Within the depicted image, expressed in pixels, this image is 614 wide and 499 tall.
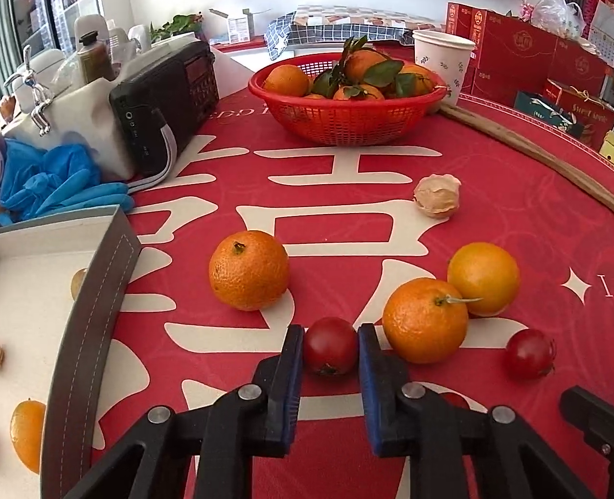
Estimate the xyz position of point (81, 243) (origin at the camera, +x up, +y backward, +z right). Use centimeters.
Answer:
(0.6, -16.9, -15.9)

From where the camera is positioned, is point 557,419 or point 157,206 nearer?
point 557,419

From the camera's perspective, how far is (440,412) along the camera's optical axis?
0.064 meters

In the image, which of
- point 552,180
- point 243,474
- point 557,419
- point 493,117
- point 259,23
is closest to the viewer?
point 243,474

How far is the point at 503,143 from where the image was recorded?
23.7 centimetres

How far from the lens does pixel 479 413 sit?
0.214 feet

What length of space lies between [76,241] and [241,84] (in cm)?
29.6

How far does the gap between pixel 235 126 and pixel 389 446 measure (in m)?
0.291

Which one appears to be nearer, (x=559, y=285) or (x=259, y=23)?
(x=559, y=285)

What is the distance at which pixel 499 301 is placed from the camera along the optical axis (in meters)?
0.105

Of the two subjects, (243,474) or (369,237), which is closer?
(243,474)

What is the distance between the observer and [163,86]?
198 mm

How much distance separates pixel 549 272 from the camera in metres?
0.138

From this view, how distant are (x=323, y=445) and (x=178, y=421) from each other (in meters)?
0.058

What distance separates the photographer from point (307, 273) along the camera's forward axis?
153 millimetres

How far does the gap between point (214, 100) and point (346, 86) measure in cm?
17.8

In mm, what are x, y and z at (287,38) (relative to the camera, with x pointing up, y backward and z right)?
(953, -1120, -107)

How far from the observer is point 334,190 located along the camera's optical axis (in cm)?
19.5

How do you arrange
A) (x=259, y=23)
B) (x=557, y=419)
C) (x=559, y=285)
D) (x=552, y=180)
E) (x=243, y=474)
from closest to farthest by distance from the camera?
(x=243, y=474), (x=557, y=419), (x=559, y=285), (x=552, y=180), (x=259, y=23)

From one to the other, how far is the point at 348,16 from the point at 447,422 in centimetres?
154.6

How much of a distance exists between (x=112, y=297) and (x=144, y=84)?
5.94 inches

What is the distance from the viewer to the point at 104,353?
124mm

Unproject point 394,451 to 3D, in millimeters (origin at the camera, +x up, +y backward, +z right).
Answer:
(-51, -61, 21)
